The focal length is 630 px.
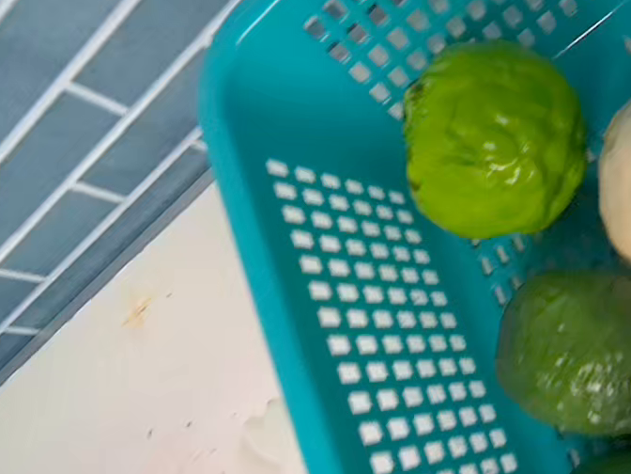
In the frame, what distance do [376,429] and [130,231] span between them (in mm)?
303

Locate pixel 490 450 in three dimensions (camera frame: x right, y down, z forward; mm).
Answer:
(71, 80, 240)

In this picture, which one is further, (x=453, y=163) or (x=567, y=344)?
(x=453, y=163)

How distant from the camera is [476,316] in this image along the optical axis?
0.282 meters

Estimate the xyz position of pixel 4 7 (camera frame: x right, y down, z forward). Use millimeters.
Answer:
(-133, -92, 329)

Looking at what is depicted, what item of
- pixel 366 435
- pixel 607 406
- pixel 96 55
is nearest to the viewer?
pixel 607 406

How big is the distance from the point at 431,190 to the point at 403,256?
4.1cm

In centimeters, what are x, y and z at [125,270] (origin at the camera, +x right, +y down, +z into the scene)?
(-12.2, 2.4, 45.8)

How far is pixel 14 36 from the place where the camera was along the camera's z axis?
0.341 metres

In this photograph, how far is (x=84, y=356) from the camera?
0.469m

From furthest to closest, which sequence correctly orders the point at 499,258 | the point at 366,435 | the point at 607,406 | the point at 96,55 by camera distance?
the point at 96,55
the point at 499,258
the point at 366,435
the point at 607,406

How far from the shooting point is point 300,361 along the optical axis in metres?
0.211

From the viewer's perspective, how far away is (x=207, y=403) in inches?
15.20

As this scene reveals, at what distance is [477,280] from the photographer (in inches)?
11.34

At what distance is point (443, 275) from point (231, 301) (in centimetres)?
14.9

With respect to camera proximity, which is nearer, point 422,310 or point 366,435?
point 366,435

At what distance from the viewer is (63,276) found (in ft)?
1.643

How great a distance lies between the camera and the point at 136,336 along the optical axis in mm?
438

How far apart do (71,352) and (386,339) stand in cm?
30.6

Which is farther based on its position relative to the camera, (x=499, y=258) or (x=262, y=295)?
(x=499, y=258)

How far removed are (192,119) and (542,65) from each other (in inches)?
9.51

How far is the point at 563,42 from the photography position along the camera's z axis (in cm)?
27.9

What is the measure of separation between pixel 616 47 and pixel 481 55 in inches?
3.04
